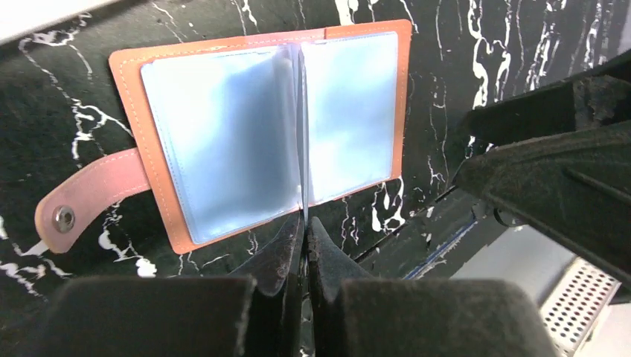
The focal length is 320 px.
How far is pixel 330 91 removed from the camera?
0.184 m

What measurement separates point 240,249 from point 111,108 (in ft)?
0.345

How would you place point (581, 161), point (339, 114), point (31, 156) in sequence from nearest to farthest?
point (581, 161) < point (31, 156) < point (339, 114)

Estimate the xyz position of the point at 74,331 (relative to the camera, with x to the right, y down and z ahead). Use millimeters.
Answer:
(-23, 14, 30)

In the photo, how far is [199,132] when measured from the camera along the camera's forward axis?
0.511 ft

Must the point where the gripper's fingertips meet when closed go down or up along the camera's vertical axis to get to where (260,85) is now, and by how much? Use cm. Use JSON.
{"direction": "up", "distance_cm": 6.6}

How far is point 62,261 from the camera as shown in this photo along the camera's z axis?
0.145 m

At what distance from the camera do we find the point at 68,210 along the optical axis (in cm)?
13.7

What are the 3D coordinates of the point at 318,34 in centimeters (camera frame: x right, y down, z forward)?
(0.5, -8.3, 18.1)

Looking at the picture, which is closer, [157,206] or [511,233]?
[157,206]

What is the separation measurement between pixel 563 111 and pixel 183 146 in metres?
0.199

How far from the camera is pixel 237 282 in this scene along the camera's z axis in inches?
1.43

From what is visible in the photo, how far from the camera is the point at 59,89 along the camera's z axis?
0.416 feet

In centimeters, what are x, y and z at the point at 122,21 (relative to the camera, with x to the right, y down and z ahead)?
(-7.8, -6.7, 13.2)

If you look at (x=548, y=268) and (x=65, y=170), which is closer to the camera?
(x=65, y=170)

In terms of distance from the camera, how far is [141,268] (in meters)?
0.168

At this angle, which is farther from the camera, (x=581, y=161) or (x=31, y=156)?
(x=31, y=156)

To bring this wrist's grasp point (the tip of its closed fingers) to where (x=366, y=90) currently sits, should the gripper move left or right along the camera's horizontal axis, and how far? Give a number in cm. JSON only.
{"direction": "right", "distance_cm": 3.7}

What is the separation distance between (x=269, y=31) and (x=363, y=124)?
7.9cm

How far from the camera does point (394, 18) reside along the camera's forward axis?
0.704 ft

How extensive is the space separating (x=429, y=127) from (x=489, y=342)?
266 millimetres

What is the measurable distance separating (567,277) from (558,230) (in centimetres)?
78.1

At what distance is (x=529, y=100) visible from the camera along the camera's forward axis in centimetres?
17.5

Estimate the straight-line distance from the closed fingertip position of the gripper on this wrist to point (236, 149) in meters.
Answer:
0.053

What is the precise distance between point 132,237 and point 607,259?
19.7cm

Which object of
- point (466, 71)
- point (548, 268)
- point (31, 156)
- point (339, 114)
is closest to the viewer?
point (31, 156)

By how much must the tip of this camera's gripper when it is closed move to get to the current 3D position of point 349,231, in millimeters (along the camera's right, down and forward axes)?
(34, 22, 105)
